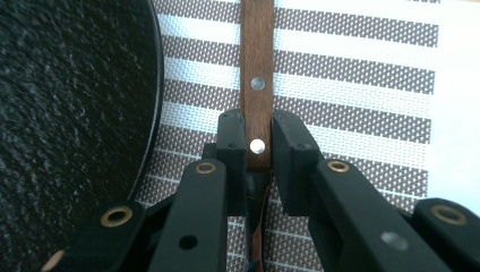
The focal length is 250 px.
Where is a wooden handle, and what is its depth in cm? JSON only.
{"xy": [255, 39], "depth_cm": 9.9}
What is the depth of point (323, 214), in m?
0.072
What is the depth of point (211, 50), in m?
0.122
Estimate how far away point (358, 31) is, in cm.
11.7
